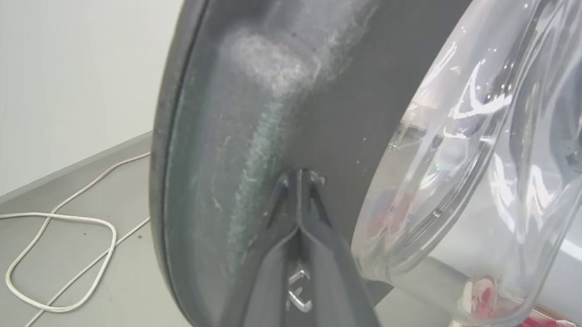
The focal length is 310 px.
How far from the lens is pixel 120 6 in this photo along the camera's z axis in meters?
0.705

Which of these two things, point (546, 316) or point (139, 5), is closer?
point (546, 316)

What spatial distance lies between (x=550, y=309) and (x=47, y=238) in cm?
106.0

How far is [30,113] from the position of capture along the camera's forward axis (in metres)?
0.710

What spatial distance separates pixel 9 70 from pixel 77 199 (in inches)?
13.21

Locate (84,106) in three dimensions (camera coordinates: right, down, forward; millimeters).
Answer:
(-499, -139, 768)

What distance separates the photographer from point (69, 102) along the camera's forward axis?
0.745m

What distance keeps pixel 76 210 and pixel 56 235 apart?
0.256 ft

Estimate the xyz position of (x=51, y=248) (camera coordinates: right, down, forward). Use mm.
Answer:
(-530, 189, 708)

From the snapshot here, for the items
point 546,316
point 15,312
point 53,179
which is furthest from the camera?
point 53,179

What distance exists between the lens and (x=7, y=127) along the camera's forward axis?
0.696 metres

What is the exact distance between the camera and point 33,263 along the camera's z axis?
0.676 meters

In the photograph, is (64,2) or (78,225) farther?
(78,225)

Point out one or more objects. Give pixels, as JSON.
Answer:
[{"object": "washing machine door", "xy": [322, 65]}]

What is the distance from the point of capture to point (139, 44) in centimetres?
77.0

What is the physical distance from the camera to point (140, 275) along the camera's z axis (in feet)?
2.185

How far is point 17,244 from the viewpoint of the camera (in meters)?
0.712

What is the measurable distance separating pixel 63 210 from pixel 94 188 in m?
0.090
